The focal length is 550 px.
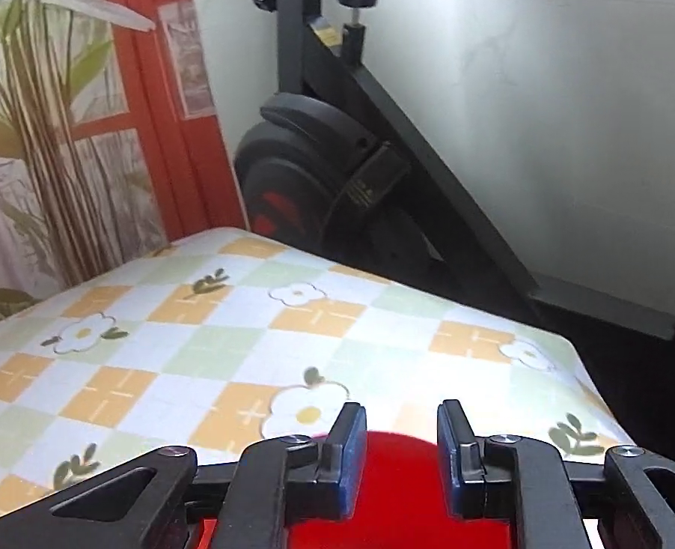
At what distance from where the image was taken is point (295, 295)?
43.3 cm

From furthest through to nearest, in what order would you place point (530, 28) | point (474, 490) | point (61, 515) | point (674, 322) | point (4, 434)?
1. point (530, 28)
2. point (674, 322)
3. point (4, 434)
4. point (474, 490)
5. point (61, 515)

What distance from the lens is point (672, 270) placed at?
0.69 meters

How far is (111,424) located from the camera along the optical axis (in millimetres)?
326

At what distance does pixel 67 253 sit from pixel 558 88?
0.69 metres

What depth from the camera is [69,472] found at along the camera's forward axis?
292 millimetres

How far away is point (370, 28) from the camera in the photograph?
955 millimetres

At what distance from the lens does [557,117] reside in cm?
74.4

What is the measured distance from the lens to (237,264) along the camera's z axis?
0.49 m

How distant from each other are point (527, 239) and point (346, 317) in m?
0.56

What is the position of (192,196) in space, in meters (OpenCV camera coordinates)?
(-0.185, -0.098, 0.695)

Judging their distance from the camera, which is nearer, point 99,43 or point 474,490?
point 474,490

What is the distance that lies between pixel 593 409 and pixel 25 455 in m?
0.36

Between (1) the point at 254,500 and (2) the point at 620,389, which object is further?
(2) the point at 620,389

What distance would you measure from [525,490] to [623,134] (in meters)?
0.73

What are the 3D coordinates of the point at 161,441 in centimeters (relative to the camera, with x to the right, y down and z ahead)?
(-10.4, 9.6, 30.7)

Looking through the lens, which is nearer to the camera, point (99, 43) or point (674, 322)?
point (674, 322)

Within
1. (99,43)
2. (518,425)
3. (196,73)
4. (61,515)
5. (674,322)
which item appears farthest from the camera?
(196,73)

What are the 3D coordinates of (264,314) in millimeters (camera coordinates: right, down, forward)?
(-54, 29, 409)

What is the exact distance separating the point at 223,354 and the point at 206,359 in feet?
0.04

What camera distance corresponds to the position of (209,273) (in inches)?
18.95

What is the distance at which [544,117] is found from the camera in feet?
2.50

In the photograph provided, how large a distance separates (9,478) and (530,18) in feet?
2.64
